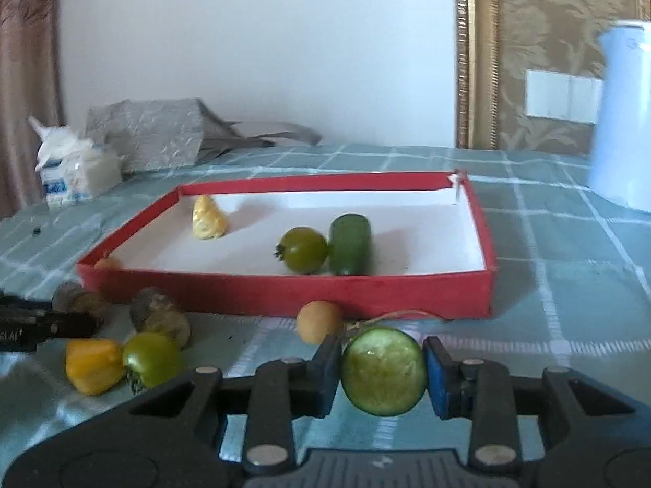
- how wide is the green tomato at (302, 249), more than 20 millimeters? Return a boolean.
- true
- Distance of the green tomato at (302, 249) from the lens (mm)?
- 274 millimeters
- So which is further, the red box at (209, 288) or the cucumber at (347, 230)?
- the cucumber
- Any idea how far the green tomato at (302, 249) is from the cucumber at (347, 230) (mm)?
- 36 millimeters
